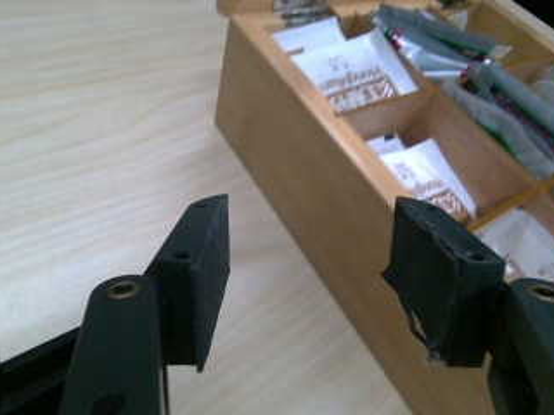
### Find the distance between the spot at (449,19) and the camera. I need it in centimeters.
25.4 cm.

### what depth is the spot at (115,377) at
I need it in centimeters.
5.0 cm from the camera.

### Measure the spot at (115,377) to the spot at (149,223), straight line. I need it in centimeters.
That's roughly 15.2 cm.

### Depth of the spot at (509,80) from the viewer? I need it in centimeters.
19.9 cm from the camera.

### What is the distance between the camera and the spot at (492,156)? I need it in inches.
Roughly 7.2 in.

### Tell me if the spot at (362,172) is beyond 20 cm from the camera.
no

